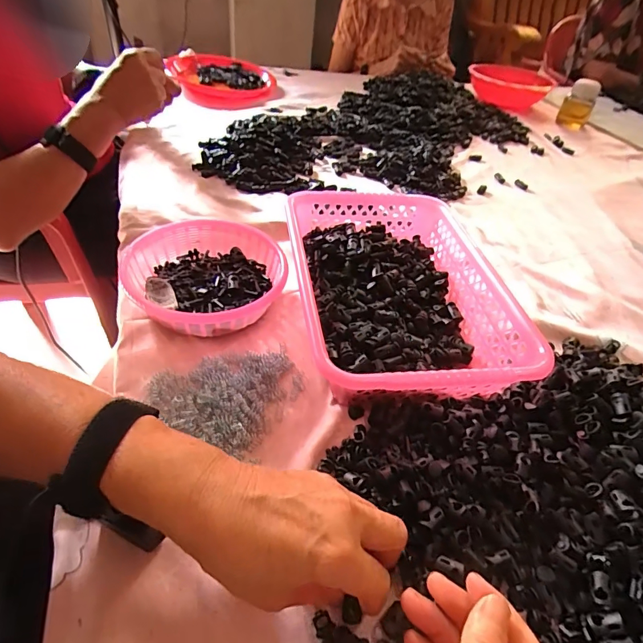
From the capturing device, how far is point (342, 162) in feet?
2.53

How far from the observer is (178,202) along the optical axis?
1.950ft

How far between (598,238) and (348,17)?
3.632 feet

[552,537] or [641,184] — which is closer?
[552,537]

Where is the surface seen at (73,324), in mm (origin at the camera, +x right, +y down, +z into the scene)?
(-460, 6, 760)

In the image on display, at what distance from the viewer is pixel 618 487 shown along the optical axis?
31.4 centimetres

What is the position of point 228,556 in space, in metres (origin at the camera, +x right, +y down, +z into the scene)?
(-0.049, 0.123, 0.215)

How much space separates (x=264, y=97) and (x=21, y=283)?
640mm

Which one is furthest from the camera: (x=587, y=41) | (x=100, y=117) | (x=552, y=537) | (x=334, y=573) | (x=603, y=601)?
(x=587, y=41)

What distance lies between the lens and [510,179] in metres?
0.81

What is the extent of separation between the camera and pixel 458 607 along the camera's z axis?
0.23 meters

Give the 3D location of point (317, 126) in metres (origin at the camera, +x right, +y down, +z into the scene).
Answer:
(-0.009, -0.406, 0.850)

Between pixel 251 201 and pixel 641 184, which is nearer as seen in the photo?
pixel 251 201

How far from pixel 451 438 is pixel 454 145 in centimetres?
75.5

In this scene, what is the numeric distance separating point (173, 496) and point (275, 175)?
55.8 centimetres

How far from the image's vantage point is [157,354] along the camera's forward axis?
40.5 centimetres

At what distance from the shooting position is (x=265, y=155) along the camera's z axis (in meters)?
0.69

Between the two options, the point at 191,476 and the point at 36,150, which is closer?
the point at 191,476

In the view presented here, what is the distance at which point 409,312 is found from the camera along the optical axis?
0.46 meters

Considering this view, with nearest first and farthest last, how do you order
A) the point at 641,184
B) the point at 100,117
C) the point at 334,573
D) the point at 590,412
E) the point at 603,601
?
the point at 334,573 < the point at 603,601 < the point at 590,412 < the point at 100,117 < the point at 641,184

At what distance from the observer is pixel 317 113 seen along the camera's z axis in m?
0.92

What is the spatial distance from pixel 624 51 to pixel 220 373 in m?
1.86

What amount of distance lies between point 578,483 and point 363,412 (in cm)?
18.0
